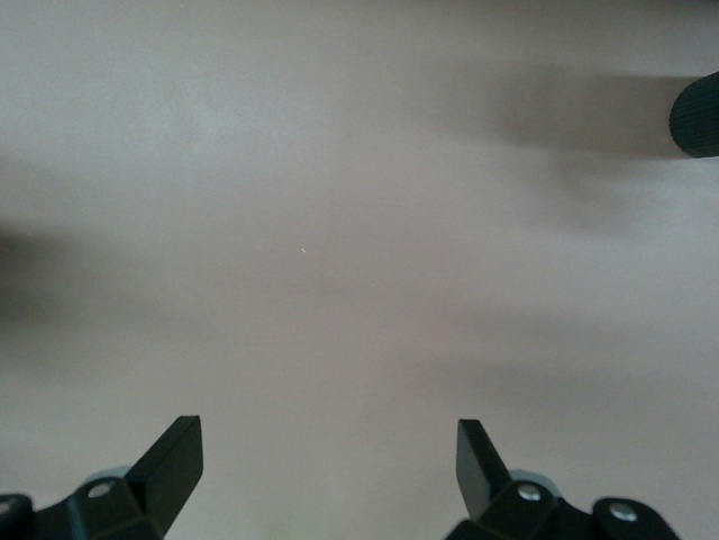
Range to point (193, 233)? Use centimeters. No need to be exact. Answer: 58
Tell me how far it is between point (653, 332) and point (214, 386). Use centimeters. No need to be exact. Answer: 61
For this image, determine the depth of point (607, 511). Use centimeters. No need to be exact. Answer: 10
